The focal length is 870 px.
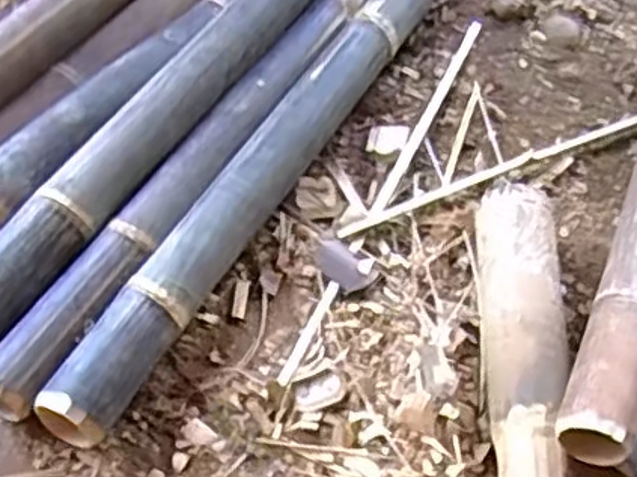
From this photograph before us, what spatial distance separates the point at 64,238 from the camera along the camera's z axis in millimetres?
760

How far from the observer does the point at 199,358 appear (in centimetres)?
76.2

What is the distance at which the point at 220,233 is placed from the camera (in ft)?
2.532

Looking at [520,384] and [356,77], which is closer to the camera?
[520,384]

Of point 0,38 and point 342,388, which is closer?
point 342,388

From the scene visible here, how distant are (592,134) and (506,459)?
0.417m

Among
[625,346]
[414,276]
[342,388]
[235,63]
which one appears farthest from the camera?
[235,63]

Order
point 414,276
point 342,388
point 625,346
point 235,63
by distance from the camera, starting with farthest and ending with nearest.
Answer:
point 235,63 > point 414,276 > point 342,388 > point 625,346

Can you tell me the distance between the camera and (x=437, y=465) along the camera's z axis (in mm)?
680

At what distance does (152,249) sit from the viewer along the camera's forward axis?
2.543 feet

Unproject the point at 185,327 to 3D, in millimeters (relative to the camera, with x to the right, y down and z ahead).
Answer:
(-118, 80, 774)

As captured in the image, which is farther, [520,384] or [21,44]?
[21,44]

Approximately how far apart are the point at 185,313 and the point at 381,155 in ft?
0.970

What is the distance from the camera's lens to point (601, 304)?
0.695m

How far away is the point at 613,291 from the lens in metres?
0.699

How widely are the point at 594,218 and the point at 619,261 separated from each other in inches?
5.55

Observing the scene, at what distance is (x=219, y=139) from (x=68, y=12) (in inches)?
8.01

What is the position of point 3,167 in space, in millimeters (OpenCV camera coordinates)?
(-280, -62, 789)

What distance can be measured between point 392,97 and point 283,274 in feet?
0.906

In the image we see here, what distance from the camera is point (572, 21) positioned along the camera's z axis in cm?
104.6

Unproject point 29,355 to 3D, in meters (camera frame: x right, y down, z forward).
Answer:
(-0.230, 0.094, 0.694)

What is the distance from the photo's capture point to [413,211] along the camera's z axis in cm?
86.2

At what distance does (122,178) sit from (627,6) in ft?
2.147
